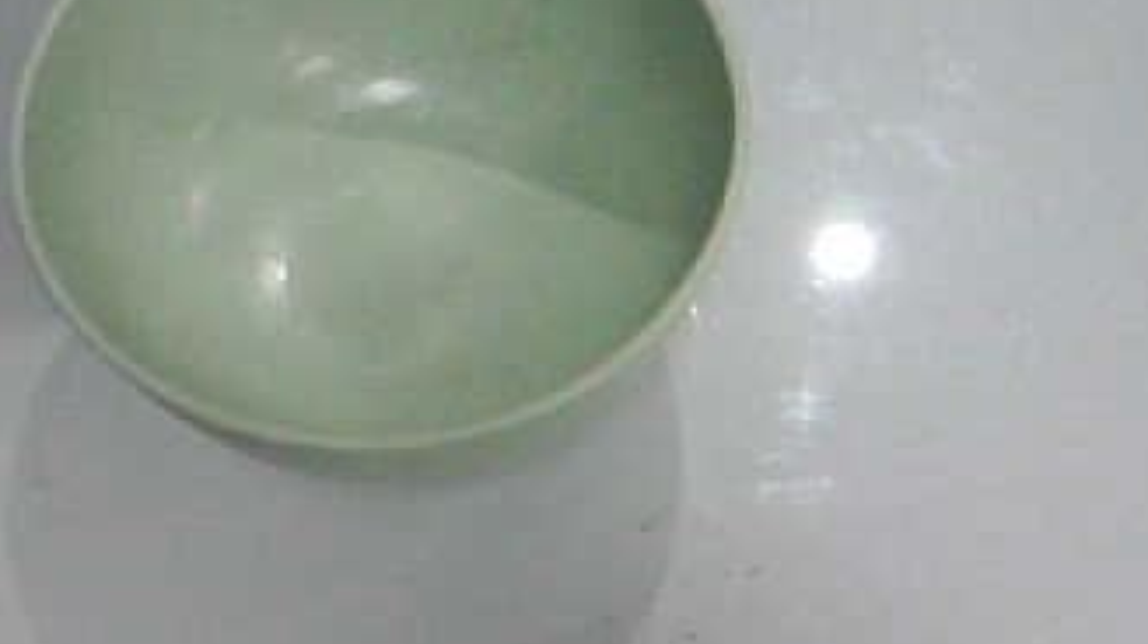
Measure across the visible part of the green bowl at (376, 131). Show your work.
Real span ≈ 12.9 cm
Edges: (15, 147), (736, 147)
Span in the image = 736 - 15 = 721 px
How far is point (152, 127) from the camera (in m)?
0.338
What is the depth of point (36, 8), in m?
0.399
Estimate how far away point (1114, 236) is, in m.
0.377
